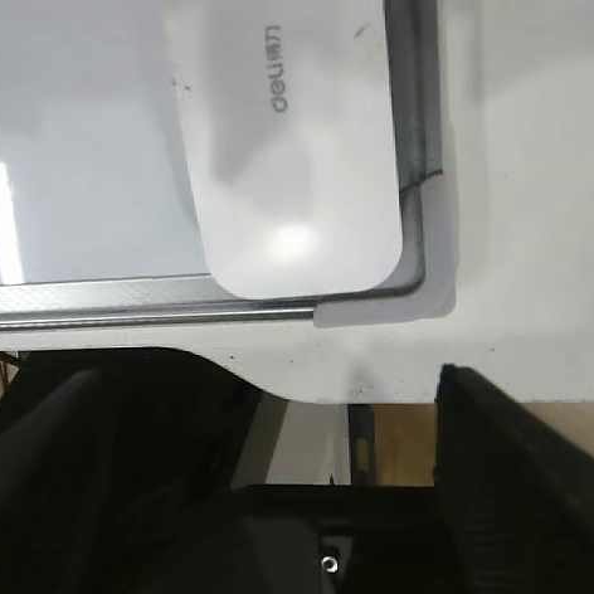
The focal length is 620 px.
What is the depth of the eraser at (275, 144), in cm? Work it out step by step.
True size ≈ 6.2 cm
Endpoints: (185, 152), (394, 135)
Apparent size = √((394 − 185)² + (152 − 135)²) = 210 px
Distance from the camera = focal length × true size / apparent size = 620 × 6.2 / 210 = 18.3 cm
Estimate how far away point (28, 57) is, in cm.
22.0
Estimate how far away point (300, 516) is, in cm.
26.9
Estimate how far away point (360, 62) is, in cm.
17.1
